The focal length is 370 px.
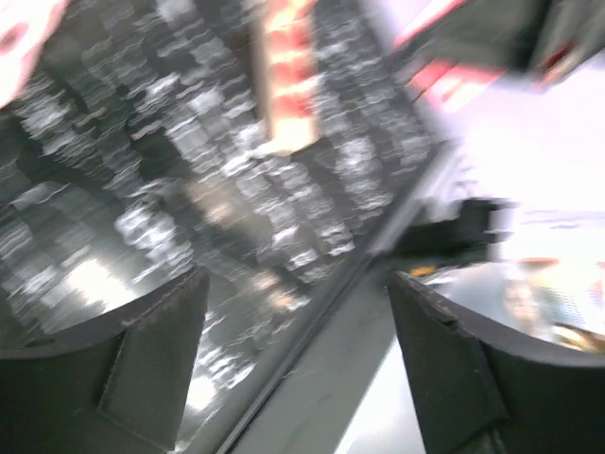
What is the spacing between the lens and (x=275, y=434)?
0.400 metres

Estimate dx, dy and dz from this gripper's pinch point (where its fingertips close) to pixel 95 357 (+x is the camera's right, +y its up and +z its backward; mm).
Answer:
(-37, -5, 80)

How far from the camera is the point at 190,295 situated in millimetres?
125

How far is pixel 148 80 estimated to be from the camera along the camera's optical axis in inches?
14.85

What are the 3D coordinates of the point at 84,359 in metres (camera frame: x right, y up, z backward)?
(-0.039, -0.023, -0.065)

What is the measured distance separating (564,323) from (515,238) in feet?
2.490

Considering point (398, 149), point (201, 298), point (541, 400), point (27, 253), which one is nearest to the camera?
point (541, 400)

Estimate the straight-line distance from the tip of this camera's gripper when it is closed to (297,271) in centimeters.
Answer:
31.3

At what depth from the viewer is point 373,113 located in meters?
0.619

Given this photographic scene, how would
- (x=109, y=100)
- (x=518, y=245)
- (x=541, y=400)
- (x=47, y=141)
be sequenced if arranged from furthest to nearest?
(x=518, y=245) > (x=109, y=100) > (x=47, y=141) > (x=541, y=400)

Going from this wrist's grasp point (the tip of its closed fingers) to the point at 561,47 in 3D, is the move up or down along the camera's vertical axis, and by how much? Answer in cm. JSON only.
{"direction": "up", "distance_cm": 12.5}

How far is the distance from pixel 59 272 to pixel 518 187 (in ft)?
2.675

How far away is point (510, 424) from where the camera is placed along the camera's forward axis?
0.209 feet

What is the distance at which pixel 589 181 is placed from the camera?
69.0 cm

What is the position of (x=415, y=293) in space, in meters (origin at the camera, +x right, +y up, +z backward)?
(0.035, -0.020, -0.116)

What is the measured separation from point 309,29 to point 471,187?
486mm

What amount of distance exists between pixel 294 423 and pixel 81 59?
1.424 ft

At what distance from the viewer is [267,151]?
1.510ft

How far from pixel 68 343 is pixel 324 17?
0.628 metres

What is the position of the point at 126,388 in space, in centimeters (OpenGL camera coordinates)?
(-3.9, -3.5, -8.1)

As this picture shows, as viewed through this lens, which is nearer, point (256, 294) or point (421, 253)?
point (256, 294)

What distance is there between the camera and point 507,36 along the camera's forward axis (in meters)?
0.219

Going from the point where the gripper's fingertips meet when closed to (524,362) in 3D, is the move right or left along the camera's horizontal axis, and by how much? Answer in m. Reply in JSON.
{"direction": "right", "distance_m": 0.037}

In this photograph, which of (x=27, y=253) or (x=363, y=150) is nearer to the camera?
(x=27, y=253)

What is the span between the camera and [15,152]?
296 mm

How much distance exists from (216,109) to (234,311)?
0.230 metres
